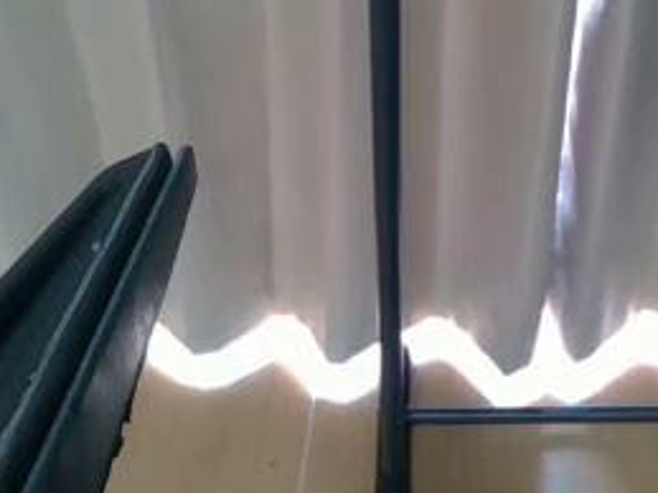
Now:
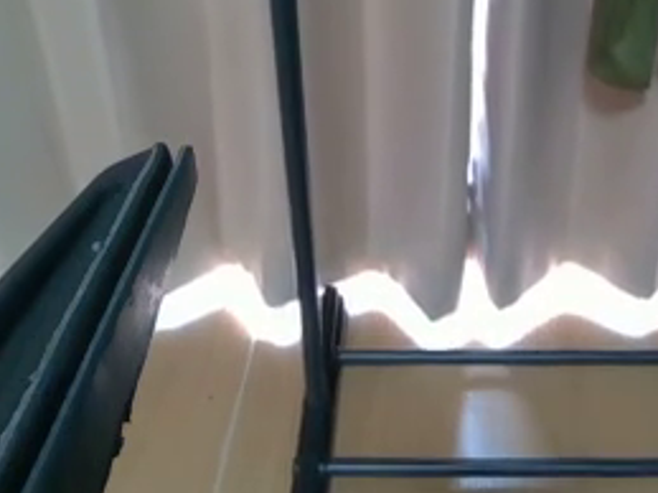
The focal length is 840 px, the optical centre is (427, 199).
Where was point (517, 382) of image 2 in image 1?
[598, 442]
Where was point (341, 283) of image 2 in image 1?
[406, 332]
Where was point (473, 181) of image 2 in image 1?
[556, 225]
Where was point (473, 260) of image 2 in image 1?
[549, 308]
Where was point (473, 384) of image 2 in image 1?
[552, 445]
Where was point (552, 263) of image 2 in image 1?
[632, 311]
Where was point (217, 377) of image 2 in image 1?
[276, 441]
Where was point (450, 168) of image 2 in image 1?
[538, 210]
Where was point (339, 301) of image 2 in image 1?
[404, 352]
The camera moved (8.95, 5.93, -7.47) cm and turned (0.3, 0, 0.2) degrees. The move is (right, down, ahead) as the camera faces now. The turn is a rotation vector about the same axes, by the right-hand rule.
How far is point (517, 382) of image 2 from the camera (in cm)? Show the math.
Same point in image 1: (598, 442)
Lens distortion: small
With the camera's turn undone = (598, 442) rotated by (-0.3, 0, -0.2) degrees = (599, 446)
Disparity in x = 599 − 517 = 82 px
Pixels from centre = 599 − 427 = 172 px
Depth = (focal length × move right − pixels from centre × move ahead) / disparity = (840 × 8.95 − 172 × (-7.47)) / 82 = (7518 − (-1284.84)) / 82 = 8802.84 / 82 = 107.4 cm
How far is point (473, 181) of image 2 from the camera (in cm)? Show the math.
Same point in image 1: (556, 225)
Lens distortion: small
With the camera's turn undone = (556, 225) rotated by (-0.3, 0, -0.2) degrees = (556, 229)
Disparity in x = 556 − 473 = 83 px
Pixels from centre = 556 − 427 = 129 px
Depth = (focal length × move right − pixels from centre × move ahead) / disparity = (840 × 8.95 − 129 × (-7.47)) / 83 = (7518 − (-963.63)) / 83 = 8481.63 / 83 = 102.2 cm
